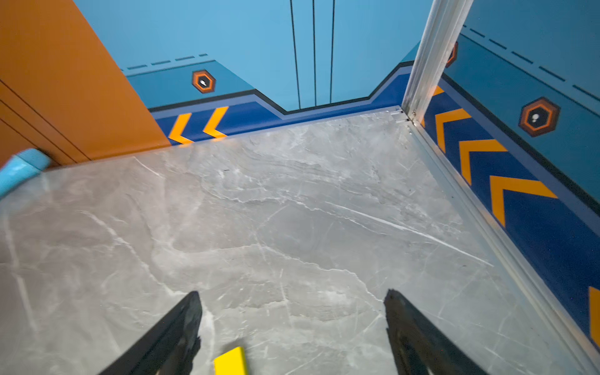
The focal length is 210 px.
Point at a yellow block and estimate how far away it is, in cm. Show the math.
Position in the image: (230, 363)
Endpoints: (214, 364), (245, 360)
Span in the image = sqrt((245 - 214)^2 + (364 - 360)^2) = 31 px
True span ≈ 3.5 cm
Depth = focal length * true span / span in the image = 210 * 3.5 / 31 = 23.7 cm
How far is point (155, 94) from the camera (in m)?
0.42
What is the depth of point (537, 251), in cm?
30.1
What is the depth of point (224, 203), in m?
0.38
